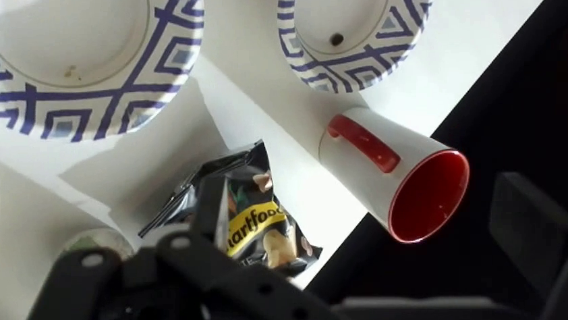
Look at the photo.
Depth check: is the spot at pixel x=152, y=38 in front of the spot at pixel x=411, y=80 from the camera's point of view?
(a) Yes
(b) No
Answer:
(a) Yes
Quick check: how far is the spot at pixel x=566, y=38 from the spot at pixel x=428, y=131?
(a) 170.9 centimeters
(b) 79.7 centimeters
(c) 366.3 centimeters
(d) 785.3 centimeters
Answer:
(b) 79.7 centimeters
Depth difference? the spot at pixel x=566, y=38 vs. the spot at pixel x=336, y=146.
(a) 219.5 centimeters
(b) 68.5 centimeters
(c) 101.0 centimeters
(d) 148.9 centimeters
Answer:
(b) 68.5 centimeters
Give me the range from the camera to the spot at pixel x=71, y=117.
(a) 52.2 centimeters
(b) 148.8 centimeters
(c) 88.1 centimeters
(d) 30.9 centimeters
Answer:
(d) 30.9 centimeters
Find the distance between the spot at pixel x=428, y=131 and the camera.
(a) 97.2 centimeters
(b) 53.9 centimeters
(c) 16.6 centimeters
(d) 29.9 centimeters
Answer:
(b) 53.9 centimeters
